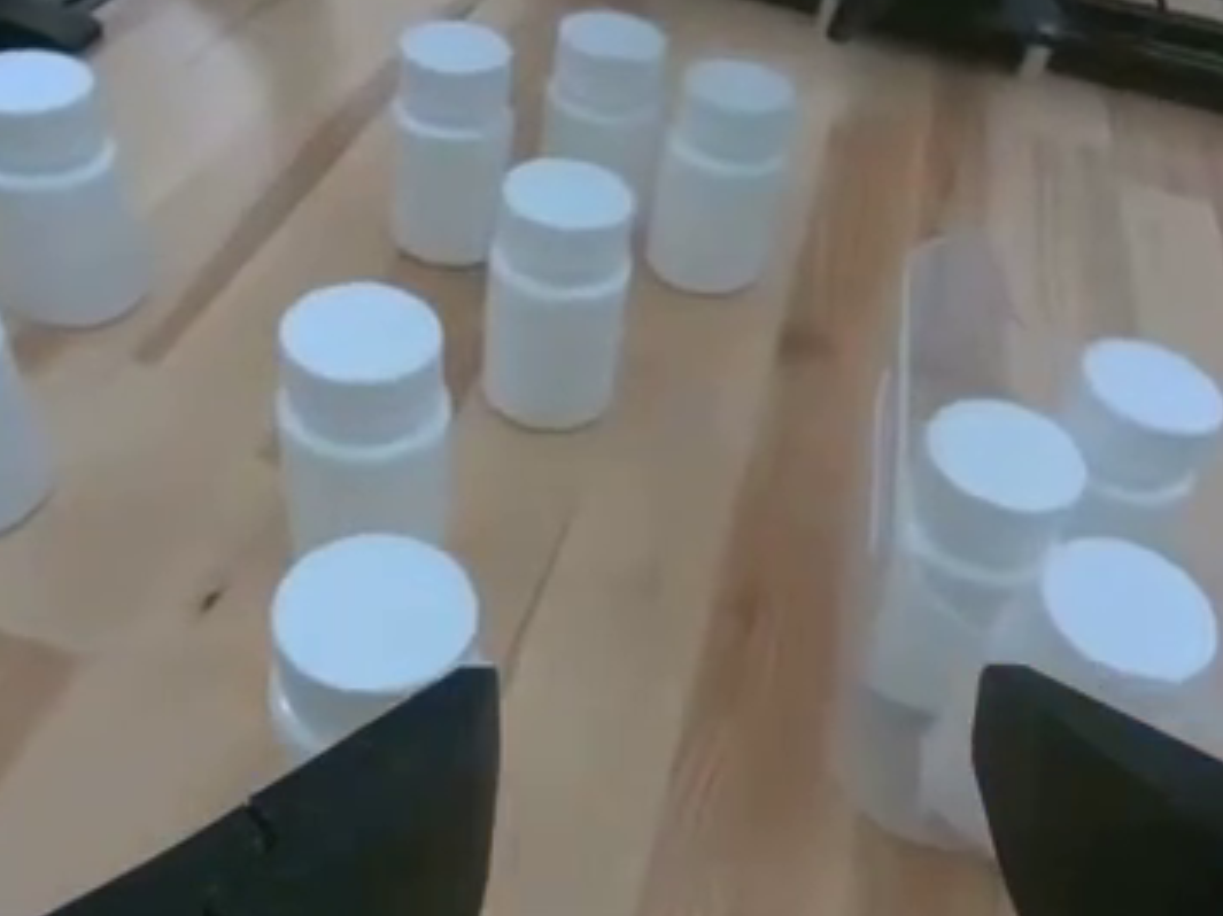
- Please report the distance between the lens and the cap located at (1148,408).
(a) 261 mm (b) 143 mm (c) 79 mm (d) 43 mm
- a
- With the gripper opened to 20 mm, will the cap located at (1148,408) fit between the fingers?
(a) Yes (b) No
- b
